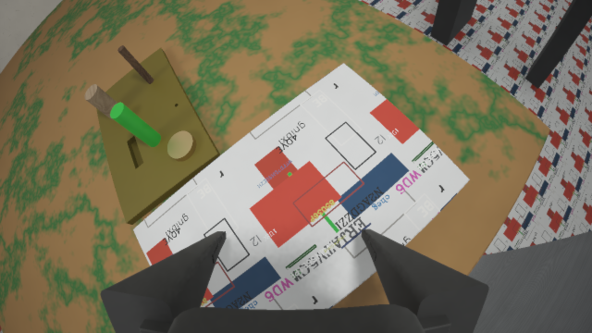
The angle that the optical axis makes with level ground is 67°.
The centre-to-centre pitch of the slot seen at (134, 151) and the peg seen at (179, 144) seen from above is 7 cm.
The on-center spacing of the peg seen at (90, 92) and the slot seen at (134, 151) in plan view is 8 cm.
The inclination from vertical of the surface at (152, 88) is 89°.
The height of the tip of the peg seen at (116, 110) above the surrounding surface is 6 cm.
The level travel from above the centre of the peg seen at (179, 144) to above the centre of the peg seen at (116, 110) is 4 cm.
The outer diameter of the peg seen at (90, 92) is 2 cm.
